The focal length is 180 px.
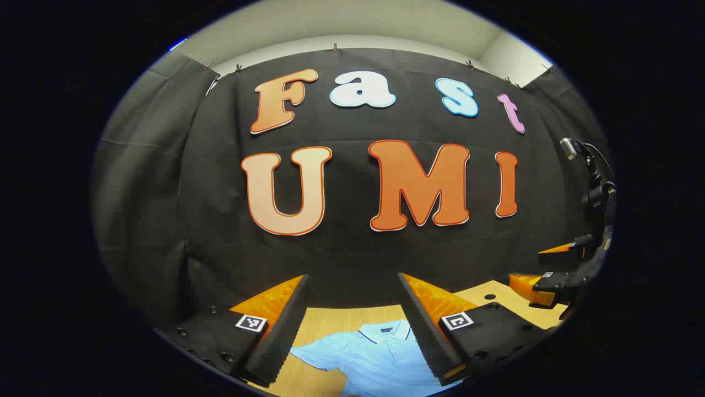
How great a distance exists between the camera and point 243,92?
57.9cm

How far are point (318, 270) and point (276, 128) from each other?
2.049ft

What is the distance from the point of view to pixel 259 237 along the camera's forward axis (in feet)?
1.903

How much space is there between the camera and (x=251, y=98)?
580mm

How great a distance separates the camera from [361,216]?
1.910ft

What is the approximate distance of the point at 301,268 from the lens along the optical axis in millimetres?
587

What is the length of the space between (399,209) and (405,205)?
3.2 cm

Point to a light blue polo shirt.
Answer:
(372, 358)

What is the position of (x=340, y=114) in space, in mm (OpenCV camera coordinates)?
(-43, -376, 583)

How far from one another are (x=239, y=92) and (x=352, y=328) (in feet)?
4.134

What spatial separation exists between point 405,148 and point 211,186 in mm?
765

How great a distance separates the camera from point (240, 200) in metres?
0.580

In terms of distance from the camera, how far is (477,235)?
58.3cm

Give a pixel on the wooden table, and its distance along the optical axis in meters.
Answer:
(325,322), 0.497 meters

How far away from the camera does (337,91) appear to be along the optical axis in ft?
1.903

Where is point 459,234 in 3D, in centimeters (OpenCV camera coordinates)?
(41.8, 13.9, 58.2)
